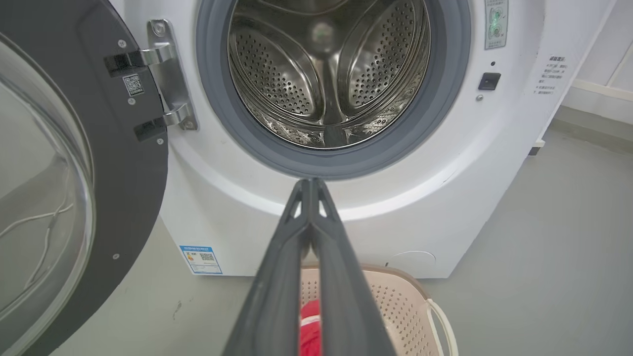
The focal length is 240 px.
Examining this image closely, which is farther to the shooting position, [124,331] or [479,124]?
[124,331]

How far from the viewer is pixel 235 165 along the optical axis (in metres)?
0.402

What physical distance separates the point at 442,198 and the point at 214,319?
527 millimetres

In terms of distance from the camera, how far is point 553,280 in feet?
1.912

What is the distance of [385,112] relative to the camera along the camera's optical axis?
70.2 cm

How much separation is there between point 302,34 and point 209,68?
1.346 feet

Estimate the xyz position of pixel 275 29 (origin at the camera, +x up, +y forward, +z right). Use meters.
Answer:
(0.363, 0.627, -0.107)

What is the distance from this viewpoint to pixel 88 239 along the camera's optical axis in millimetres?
195

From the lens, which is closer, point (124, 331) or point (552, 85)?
point (552, 85)

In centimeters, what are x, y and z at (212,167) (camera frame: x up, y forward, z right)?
(0.4, 40.3, -17.2)

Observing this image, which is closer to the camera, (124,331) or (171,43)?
(171,43)

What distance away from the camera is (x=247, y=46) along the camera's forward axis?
661 millimetres

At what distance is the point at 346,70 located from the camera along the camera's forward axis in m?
0.697

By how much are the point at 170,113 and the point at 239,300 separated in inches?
17.45

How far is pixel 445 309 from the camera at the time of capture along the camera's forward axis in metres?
0.539

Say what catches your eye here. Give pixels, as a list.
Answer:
- open glass door (59, 173)

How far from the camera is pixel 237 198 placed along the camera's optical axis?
0.419 m

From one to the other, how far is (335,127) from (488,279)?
22.70 inches
